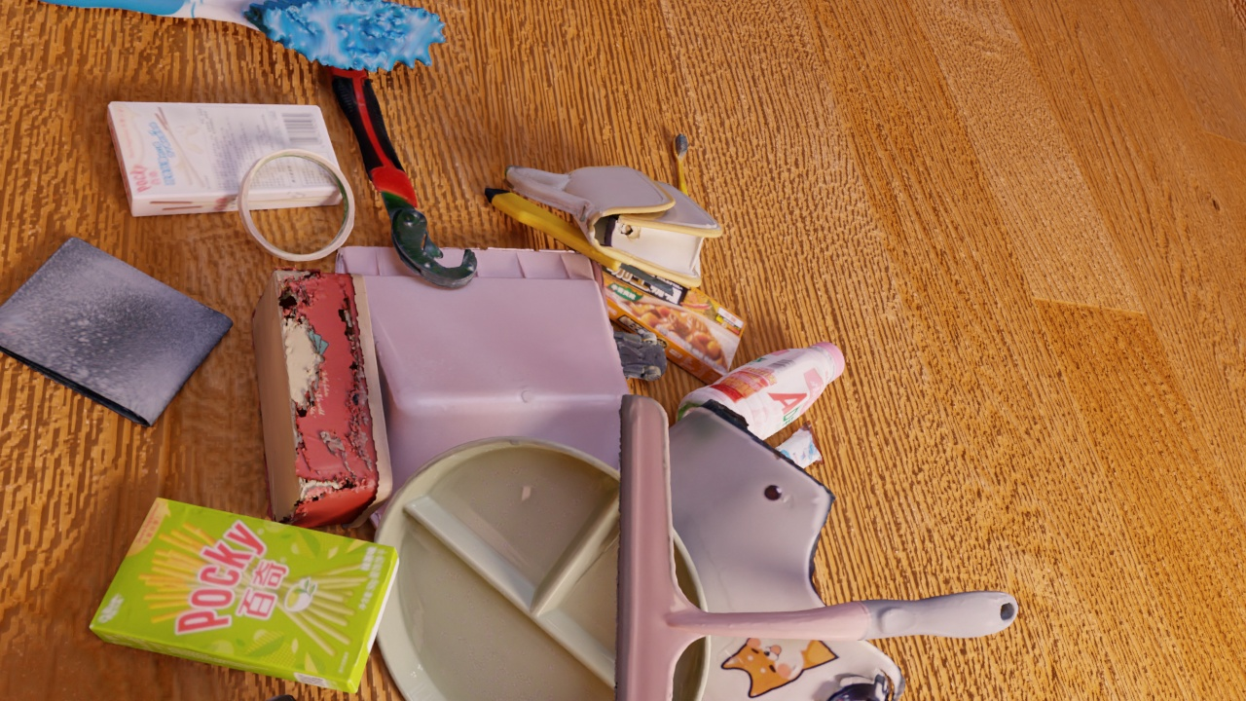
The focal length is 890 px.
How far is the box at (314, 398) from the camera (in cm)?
60.3
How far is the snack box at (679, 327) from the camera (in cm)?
83.6
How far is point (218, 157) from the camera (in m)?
0.681
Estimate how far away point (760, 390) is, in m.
0.792
